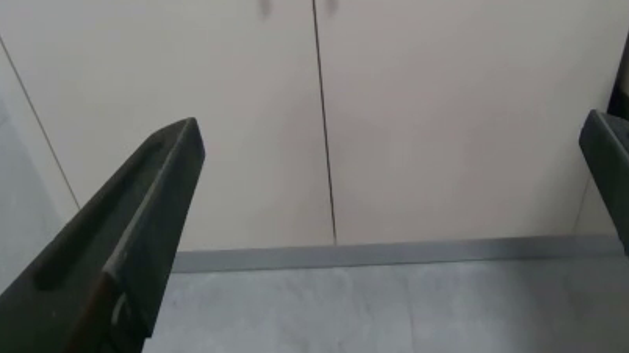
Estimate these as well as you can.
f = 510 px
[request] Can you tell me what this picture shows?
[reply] Two dark gripper fingers reach into view in front of plain off-white cabinet doors, with a grey strip along the bottom of the doors and a grey floor.
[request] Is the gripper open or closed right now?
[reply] It's open.
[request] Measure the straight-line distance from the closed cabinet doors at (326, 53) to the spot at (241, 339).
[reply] About 50.9 cm
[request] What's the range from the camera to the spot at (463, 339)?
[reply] About 82.2 cm
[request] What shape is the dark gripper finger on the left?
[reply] It is long and tapered, getting narrower toward its tip.
